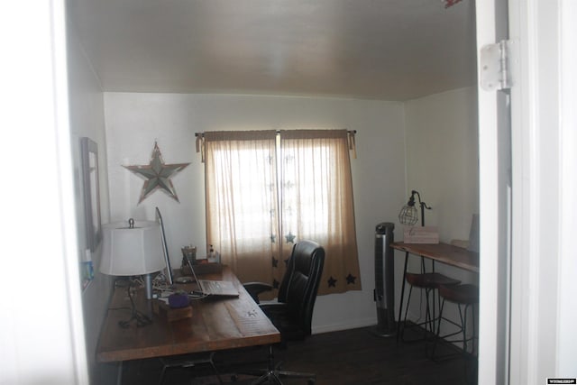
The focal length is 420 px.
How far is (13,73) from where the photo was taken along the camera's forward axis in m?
0.62

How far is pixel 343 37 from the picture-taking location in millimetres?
2301

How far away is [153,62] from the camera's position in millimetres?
2732

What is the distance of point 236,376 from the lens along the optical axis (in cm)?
336

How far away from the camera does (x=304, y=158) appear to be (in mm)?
4195

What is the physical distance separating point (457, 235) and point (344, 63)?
2.11m

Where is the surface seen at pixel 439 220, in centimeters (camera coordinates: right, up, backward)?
(154, -28, -425)

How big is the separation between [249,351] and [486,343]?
10.6 ft

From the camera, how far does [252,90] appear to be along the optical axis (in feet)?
12.5

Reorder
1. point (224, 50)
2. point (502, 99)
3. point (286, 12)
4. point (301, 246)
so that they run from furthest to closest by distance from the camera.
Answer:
1. point (301, 246)
2. point (224, 50)
3. point (286, 12)
4. point (502, 99)

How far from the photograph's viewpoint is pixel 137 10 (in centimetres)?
183

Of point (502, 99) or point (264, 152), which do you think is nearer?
point (502, 99)

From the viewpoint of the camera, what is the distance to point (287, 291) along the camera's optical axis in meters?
3.36

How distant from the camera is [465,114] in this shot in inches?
151

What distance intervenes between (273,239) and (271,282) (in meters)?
0.42

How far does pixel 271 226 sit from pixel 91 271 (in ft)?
7.73

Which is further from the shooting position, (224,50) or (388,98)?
(388,98)

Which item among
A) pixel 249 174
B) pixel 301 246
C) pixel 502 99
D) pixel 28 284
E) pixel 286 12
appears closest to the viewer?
pixel 28 284

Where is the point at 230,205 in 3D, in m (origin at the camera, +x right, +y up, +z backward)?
(-0.55, -0.12, -3.96)

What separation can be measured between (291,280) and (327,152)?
151 centimetres

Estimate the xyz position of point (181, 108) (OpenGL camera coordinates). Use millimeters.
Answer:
(-997, 783, -3889)

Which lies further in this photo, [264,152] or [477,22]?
[264,152]

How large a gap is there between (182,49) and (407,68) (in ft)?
5.35
